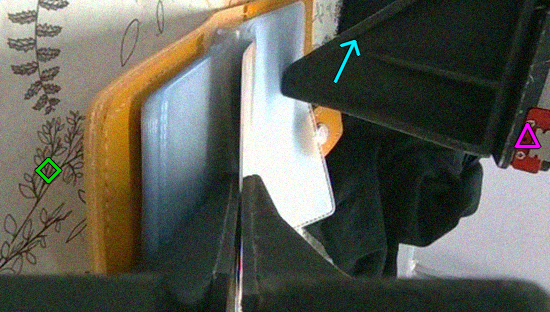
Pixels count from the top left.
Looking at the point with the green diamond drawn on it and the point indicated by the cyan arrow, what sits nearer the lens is the point with the green diamond drawn on it.
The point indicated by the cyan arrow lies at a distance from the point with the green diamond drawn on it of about 12.0 cm.
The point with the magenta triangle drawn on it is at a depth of 15.3 cm.
